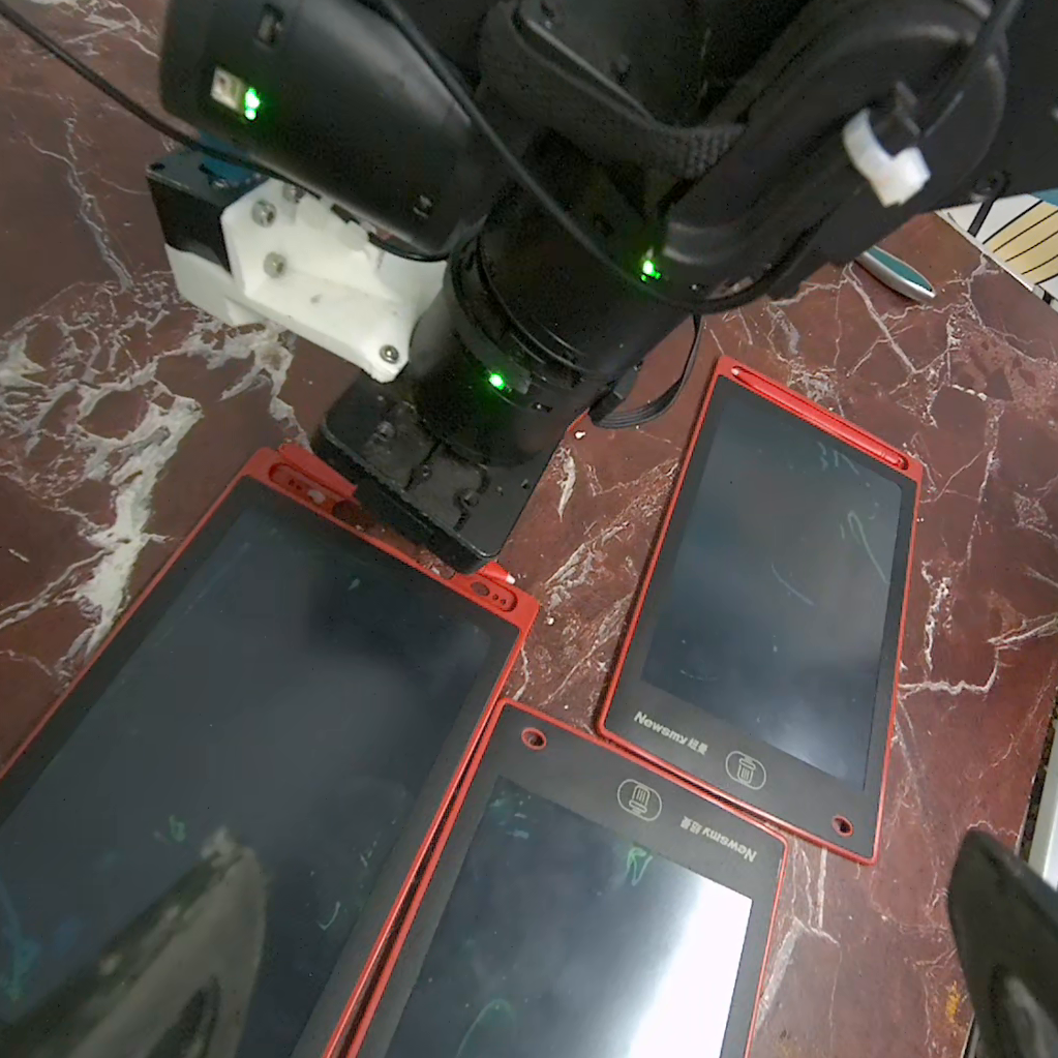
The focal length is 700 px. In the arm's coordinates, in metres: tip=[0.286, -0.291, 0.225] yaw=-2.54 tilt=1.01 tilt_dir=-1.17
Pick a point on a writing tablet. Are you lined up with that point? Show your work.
Writing tablet: at (575, 970)
Going straight down, the gripper lands at: (440, 879)
Offset right in the image ~ 0.054 m
Offset up in the image ~ -0.029 m
Image right, in the arm's axes = (cos(yaw), sin(yaw)) = (cos(-2.54), sin(-2.54)) = (-0.824, -0.566)
Image up, in the arm's axes = (-sin(yaw), cos(yaw)) = (0.566, -0.824)
Move = offset right * image right + offset up * image up = 0.054 * (-0.824, -0.566) + (-0.029) * (0.566, -0.824) = (-0.061, -0.007) m
New position = tip + move = (0.286, -0.291) + (-0.061, -0.007) = (0.225, -0.298) m
Length of the move = sqrt((-0.061)**2 + (-0.007)**2) = 0.061 m
Lined up (within 0.02 m)? 0.061 >= 0.02, so no
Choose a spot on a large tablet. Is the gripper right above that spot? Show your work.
Large tablet: at (141, 931)
Going straight down, the gripper lands at: (440, 879)
Offset right in the image ~ -0.054 m
Offset up in the image ~ -0.006 m
Image right, in the arm's axes = (cos(yaw), sin(yaw)) = (cos(-2.54), sin(-2.54)) = (-0.824, -0.566)
Image up, in the arm's axes = (-sin(yaw), cos(yaw)) = (0.566, -0.824)
Move = offset right * image right + offset up * image up = -0.054 * (-0.824, -0.566) + (-0.006) * (0.566, -0.824) = (0.041, 0.036) m
New position = tip + move = (0.286, -0.291) + (0.041, 0.036) = (0.327, -0.255) m
Length of the move = sqrt(0.041**2 + 0.036**2) = 0.055 m
Lined up (within 0.02 m)? 0.055 >= 0.02, so no
